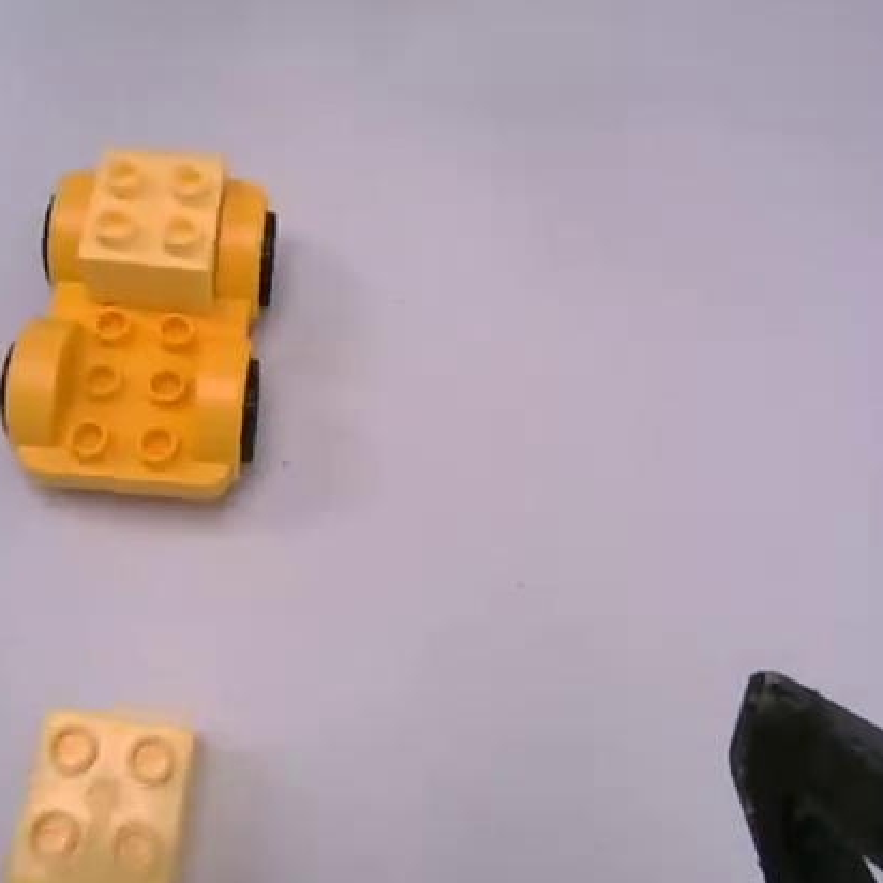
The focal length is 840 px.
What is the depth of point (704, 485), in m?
0.233
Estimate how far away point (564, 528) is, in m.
0.223
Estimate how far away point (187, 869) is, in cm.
18.0
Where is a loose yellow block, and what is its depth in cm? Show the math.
Pixel: (99, 824)
Opposite edges: (25, 812), (182, 835)
Size in pixels = sqrt((182 - 25)^2 + (835 - 812)^2) = 159 px
Actual size ≈ 3.1 cm
Depth = focal length * actual size / size in pixels = 840 * 3.1 / 159 = 16.4 cm
